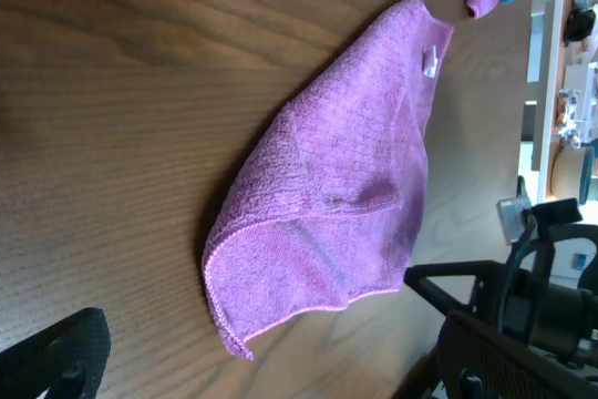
Left or right: which way must the jaws travel to line up with the cloth at pixel (309, 244)? Reply in plain English.
=> To line up with the cloth at pixel (309, 244), the gripper must shift right.
How far into the scene is the cloth at pixel (309, 244), counting from the camera, in centimeters? Reply in plain English.
=> Seen from the camera, the cloth at pixel (309, 244) lies at a depth of 26.1 cm.
